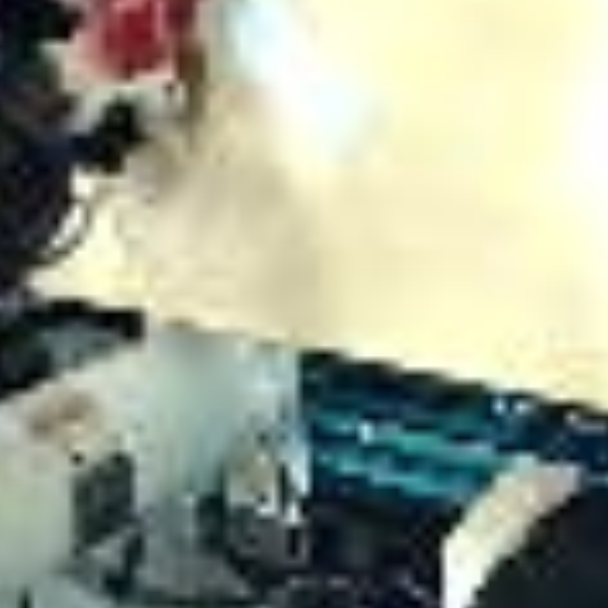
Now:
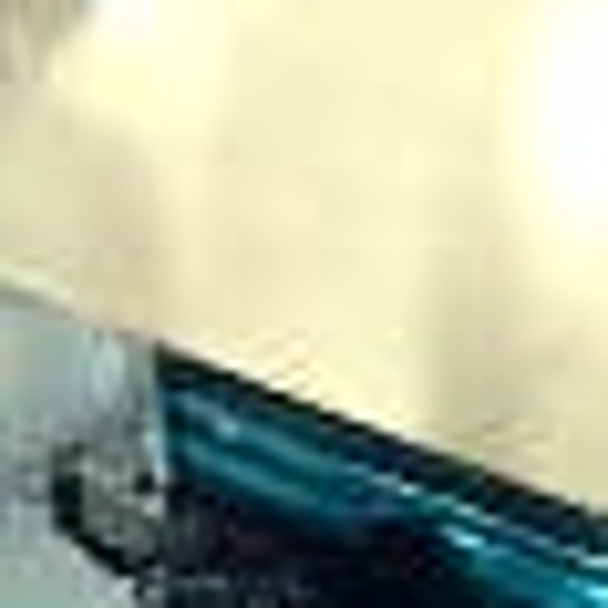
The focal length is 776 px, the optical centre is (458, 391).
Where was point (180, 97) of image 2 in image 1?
[347, 148]
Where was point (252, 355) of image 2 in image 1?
[408, 346]
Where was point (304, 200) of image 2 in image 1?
[453, 216]
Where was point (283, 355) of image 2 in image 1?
[436, 341]
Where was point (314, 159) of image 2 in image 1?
[461, 184]
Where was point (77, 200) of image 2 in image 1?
[250, 240]
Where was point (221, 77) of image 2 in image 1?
[383, 130]
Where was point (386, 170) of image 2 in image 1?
[518, 185]
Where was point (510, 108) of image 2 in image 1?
out of view
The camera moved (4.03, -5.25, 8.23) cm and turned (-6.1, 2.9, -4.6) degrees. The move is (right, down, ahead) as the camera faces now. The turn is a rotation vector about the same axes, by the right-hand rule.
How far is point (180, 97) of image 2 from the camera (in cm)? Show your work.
Match in image 1: (347, 148)
Lens distortion: too large to triangulate
Estimated depth ≈ 26.0 cm
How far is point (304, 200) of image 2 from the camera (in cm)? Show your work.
Match in image 1: (453, 216)
Lens distortion: small
Corrected for the turn = (453, 216) rotated by (6.1, -2.9, 4.6) degrees = (431, 125)
Parallax in x = 431 - 304 = 127 px
Pixels from centre = 431 - 458 = -27 px
Depth = (focal length * move right - pixels from centre * move ahead) / parallax = (776 * 4.03 - (-27) * 8.23) / 127 = (3127.28 - (-222.21)) / 127 = 3349.49 / 127 = 26.4 cm
